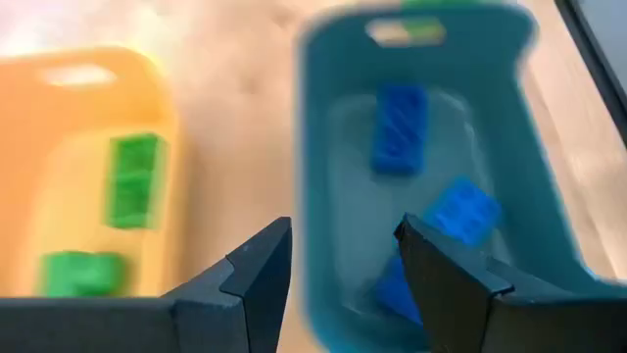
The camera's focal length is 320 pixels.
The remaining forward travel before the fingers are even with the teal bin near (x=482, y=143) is 0.131m.
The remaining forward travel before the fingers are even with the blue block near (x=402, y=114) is 0.137m.
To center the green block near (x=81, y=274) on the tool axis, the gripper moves 0.157m to the left and 0.067m down.
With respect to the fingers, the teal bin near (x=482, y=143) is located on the right.
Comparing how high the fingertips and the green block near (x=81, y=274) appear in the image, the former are higher.
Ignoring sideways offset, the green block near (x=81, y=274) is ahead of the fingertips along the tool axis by 0.067m.
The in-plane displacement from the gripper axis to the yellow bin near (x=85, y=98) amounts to 0.185m to the left and 0.032m up.
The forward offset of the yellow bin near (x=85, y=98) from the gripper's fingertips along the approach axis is 0.146m.
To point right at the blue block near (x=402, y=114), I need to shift 0.052m to the right and 0.021m up.
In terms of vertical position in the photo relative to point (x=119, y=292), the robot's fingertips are further up.
